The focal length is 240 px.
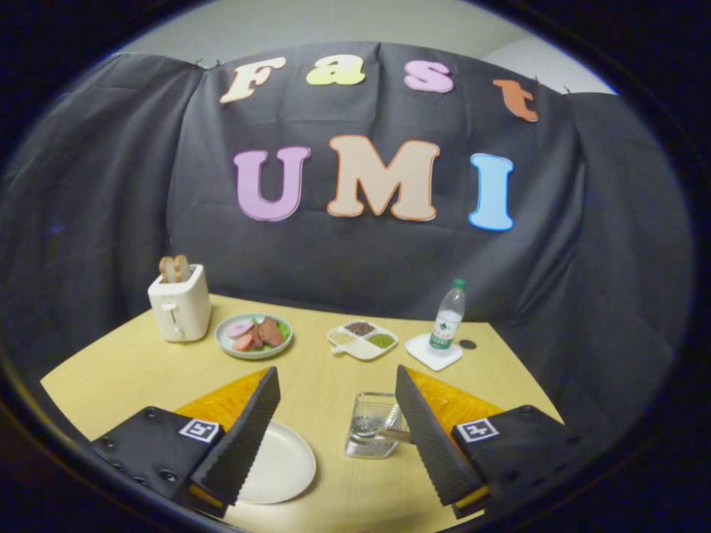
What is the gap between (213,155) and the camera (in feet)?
2.341

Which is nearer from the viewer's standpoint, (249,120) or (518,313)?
(249,120)

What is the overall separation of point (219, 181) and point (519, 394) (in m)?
1.160

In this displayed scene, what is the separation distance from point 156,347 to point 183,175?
30.16 inches

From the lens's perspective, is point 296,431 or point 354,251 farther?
point 354,251

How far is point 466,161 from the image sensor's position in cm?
65.2

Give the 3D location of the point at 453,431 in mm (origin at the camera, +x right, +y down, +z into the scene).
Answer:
(38, 70, 65)

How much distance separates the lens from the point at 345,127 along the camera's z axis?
0.663m

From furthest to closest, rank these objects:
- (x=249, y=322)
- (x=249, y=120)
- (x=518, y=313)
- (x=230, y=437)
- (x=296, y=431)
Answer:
(x=518, y=313) > (x=249, y=120) > (x=249, y=322) > (x=296, y=431) > (x=230, y=437)

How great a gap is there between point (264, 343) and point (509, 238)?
81.7 centimetres

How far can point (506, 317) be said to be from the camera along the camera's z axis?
0.766 m

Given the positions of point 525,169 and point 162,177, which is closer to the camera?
point 525,169

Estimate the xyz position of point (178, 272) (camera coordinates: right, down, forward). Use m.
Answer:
(-0.461, 0.011, 0.512)

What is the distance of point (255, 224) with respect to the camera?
77.9cm

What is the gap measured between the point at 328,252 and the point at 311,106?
23.63 inches

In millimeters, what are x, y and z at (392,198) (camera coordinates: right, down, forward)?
(117, -243, 719)

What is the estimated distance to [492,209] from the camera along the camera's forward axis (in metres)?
0.679

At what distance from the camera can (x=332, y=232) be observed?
764 mm

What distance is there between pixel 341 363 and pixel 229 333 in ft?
1.015

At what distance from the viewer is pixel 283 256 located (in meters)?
0.803

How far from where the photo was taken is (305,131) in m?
0.676

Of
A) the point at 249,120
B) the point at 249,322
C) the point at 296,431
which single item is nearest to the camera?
the point at 296,431

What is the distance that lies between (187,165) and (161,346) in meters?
0.792
